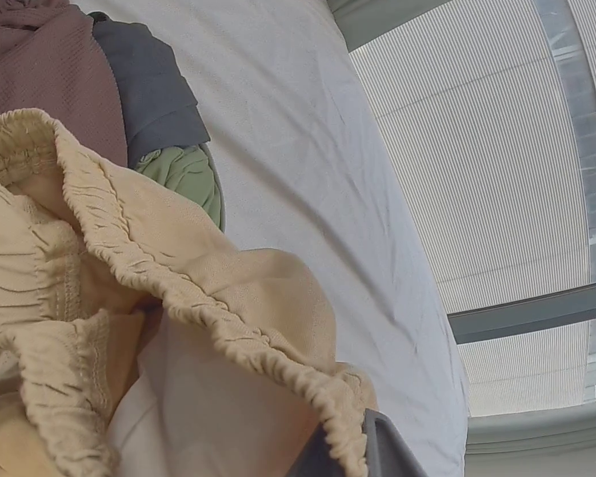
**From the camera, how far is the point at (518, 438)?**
121.6 centimeters

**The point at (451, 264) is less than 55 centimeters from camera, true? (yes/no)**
no

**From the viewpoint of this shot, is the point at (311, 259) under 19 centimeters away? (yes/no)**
no

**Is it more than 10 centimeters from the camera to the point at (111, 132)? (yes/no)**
yes

